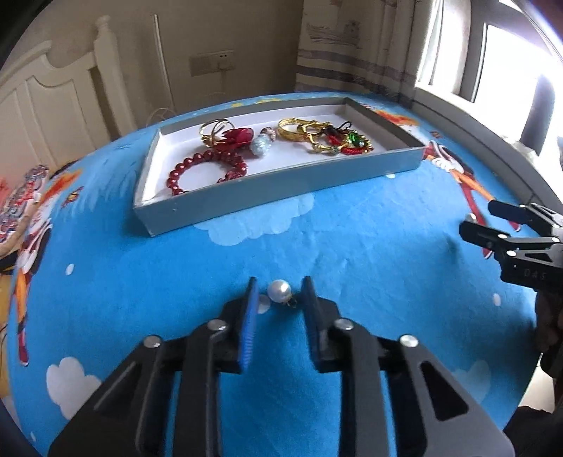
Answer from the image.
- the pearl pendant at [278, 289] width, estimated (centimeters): 1.4
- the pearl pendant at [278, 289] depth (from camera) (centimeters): 12.0
